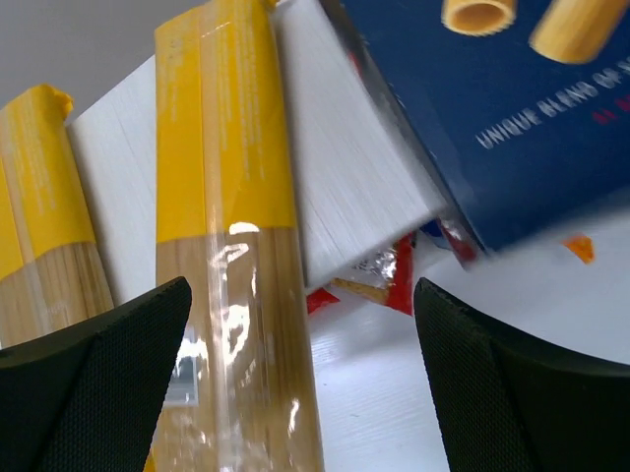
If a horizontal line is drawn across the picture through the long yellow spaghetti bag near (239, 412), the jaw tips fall above it.
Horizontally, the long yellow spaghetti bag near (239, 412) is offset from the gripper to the left.
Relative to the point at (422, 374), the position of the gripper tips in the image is higher.
